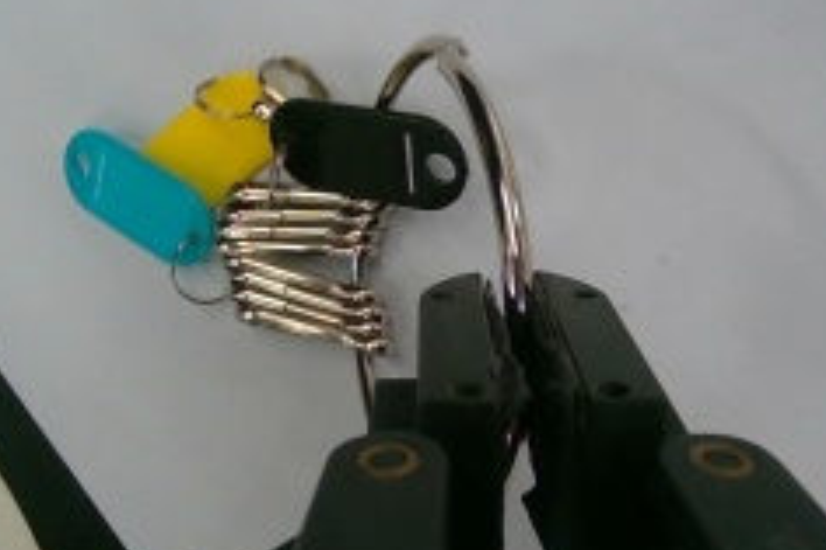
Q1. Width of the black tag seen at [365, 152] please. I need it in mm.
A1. Approximately 20 mm.

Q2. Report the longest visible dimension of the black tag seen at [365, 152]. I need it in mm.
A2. 45 mm.

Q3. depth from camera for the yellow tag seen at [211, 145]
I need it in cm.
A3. The yellow tag seen at [211, 145] sits about 18.2 cm away.

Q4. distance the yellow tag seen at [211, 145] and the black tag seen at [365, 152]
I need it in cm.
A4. roughly 4.1 cm

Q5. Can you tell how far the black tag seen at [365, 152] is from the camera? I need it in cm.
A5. The black tag seen at [365, 152] sits about 16.8 cm away.

